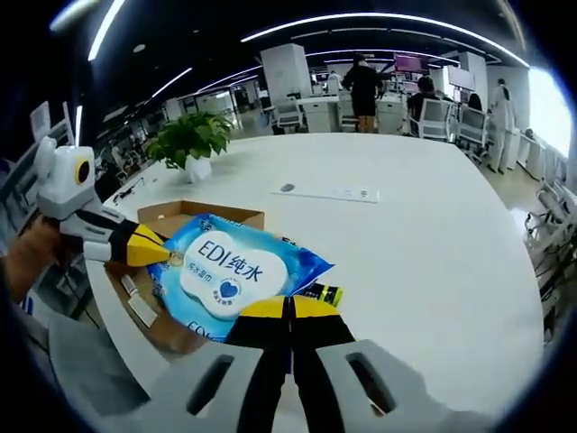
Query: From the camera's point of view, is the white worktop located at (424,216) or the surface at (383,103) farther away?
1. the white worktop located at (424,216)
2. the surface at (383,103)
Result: 2
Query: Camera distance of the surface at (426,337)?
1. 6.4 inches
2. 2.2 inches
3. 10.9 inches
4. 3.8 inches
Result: 1
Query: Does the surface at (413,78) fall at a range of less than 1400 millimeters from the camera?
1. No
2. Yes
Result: 1
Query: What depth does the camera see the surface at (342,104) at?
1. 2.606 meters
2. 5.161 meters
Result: 1
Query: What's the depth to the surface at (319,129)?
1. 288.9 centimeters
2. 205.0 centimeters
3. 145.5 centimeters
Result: 1
